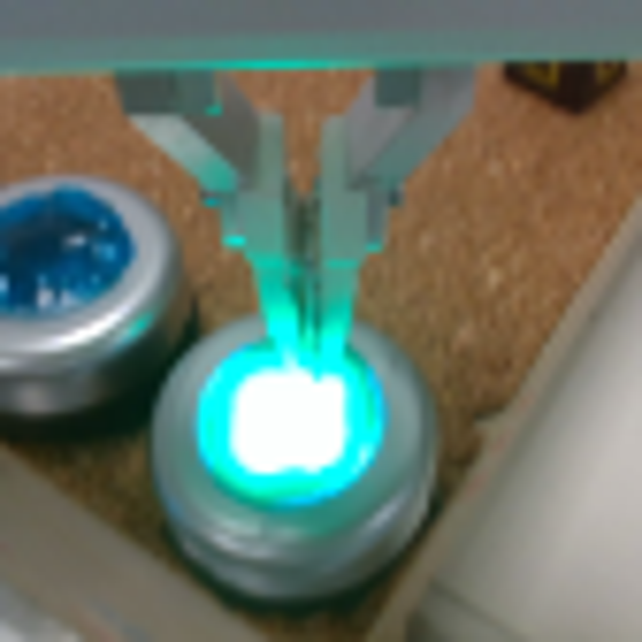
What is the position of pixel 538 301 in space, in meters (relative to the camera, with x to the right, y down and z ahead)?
(0.063, -0.006, 0.242)

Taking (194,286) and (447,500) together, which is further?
(194,286)

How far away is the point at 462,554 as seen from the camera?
0.307 meters

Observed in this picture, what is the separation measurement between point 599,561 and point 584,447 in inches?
1.86

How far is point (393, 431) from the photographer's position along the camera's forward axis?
180 mm

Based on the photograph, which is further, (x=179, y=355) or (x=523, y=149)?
(x=523, y=149)

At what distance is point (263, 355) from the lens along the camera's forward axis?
18.7cm

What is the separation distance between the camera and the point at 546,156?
0.277 meters

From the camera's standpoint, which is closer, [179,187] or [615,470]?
[179,187]

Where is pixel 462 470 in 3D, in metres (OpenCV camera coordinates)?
(0.035, 0.039, 0.212)

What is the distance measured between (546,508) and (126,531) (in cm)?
17.8

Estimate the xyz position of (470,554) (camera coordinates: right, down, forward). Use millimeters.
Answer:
(54, 88, 307)

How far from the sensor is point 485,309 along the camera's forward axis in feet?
0.791

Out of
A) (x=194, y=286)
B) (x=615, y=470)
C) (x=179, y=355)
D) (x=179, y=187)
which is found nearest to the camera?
(x=179, y=355)

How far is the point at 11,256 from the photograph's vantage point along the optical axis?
20.0 cm

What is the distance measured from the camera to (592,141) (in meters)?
0.280

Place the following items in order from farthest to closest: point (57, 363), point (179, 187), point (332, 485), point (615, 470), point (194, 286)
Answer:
point (615, 470) → point (179, 187) → point (194, 286) → point (57, 363) → point (332, 485)

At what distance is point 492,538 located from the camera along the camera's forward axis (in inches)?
12.22

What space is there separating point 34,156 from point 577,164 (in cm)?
18.8

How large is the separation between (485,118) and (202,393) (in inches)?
6.39

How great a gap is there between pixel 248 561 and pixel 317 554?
1.5cm

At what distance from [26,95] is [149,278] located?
144mm

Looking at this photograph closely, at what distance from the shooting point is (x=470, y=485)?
218mm
